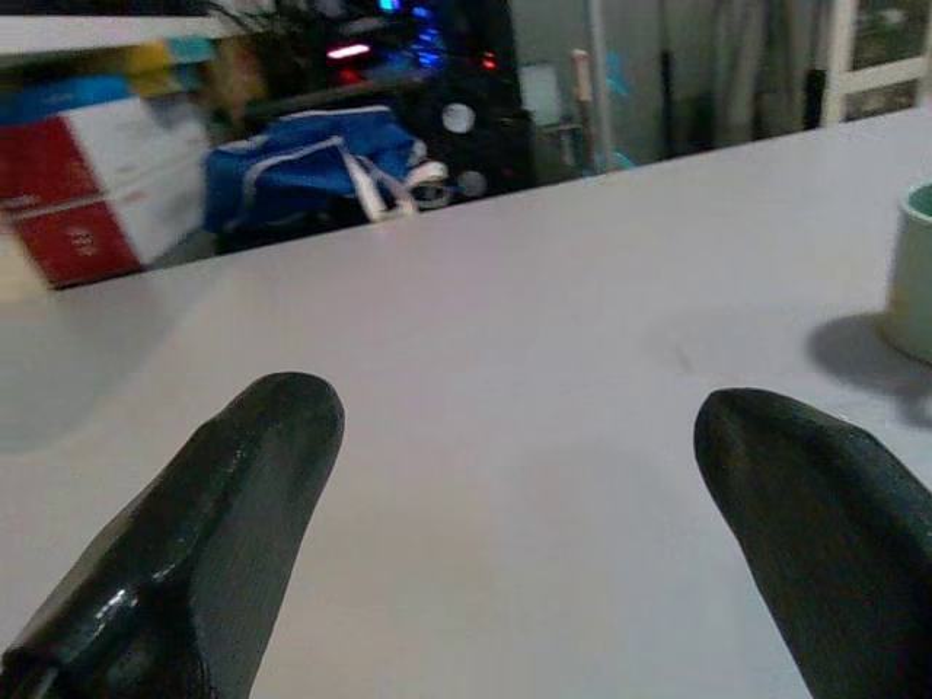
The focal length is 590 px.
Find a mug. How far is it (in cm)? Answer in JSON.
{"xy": [907, 319], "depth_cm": 29.4}
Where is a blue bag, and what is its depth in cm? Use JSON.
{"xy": [280, 175], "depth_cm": 78.7}
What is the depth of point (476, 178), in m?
1.049
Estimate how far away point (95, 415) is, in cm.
45.8
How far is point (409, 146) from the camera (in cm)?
93.2
